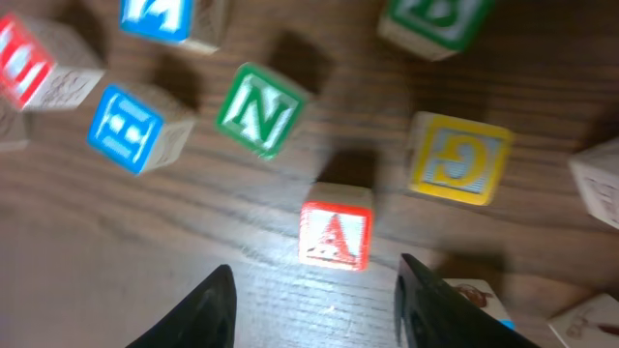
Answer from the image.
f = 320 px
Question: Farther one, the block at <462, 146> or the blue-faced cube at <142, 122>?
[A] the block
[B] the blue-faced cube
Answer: [B] the blue-faced cube

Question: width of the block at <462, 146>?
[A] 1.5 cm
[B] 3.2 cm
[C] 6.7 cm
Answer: [B] 3.2 cm

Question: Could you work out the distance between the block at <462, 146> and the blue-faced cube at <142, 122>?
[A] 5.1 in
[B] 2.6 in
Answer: [A] 5.1 in

